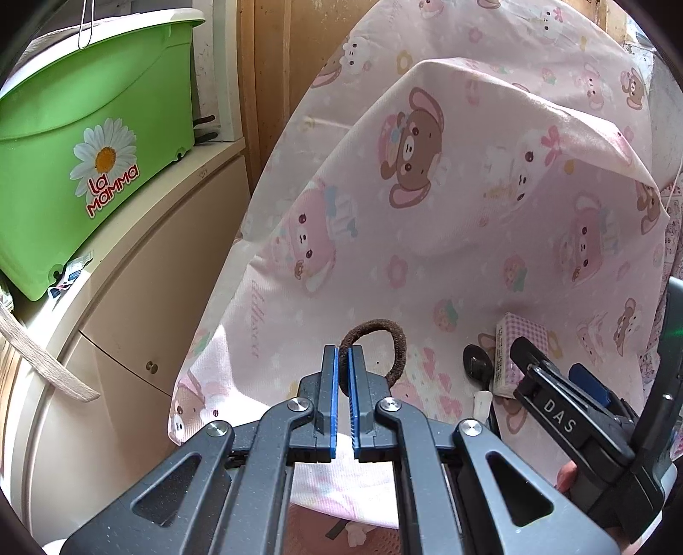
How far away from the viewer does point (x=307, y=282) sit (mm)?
213 millimetres
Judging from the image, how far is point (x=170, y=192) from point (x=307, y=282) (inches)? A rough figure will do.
11 inches
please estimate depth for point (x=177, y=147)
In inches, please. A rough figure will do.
13 inches
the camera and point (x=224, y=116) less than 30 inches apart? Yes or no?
yes
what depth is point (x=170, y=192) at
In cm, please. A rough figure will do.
31 centimetres
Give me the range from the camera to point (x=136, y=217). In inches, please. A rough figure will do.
11 inches
